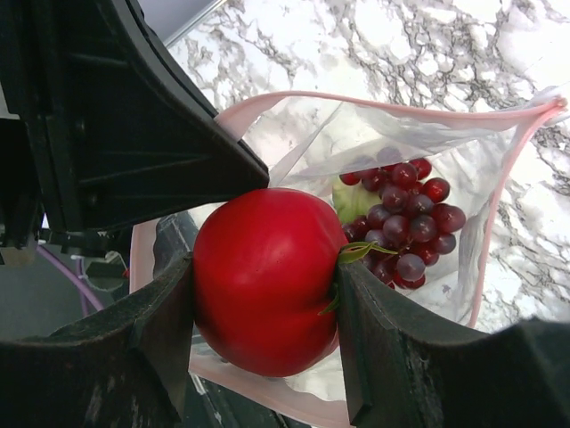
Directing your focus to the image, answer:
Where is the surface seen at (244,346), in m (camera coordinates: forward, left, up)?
(0.123, 0.015, -0.046)

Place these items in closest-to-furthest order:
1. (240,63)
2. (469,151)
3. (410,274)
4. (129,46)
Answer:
1. (129,46)
2. (410,274)
3. (469,151)
4. (240,63)

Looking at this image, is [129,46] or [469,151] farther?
[469,151]

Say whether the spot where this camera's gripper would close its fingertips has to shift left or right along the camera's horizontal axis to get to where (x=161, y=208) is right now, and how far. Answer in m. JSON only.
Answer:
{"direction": "left", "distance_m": 0.043}

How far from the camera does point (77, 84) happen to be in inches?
3.64

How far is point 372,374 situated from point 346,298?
3.4 cm

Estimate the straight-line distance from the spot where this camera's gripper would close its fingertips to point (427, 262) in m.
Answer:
0.164

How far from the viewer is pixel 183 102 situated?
10.9 centimetres

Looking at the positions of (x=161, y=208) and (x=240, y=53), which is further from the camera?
(x=240, y=53)

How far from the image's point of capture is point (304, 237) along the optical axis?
0.126m

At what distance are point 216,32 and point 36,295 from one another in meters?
0.480

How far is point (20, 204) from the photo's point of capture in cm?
10.4

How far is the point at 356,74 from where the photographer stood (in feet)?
1.480

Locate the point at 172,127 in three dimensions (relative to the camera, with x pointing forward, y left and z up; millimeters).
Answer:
(114, 38, 29)

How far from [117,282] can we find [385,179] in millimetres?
383

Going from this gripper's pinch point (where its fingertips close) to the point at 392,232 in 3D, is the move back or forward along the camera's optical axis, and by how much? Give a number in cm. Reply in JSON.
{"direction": "forward", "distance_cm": 11.7}

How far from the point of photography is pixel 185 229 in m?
0.472

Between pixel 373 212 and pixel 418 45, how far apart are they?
0.905 ft

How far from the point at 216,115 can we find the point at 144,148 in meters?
0.036

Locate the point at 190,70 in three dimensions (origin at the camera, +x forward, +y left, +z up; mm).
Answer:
(527, 148, 221)

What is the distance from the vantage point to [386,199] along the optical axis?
0.275 meters

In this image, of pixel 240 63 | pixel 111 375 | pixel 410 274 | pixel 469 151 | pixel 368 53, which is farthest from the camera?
pixel 240 63

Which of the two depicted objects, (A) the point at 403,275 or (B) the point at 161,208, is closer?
(B) the point at 161,208

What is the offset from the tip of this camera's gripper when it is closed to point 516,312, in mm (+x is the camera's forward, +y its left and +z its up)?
(203, -239, -78)

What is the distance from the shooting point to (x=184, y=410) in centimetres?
10.5

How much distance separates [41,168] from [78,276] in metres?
0.472

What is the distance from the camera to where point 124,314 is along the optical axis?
0.085 meters
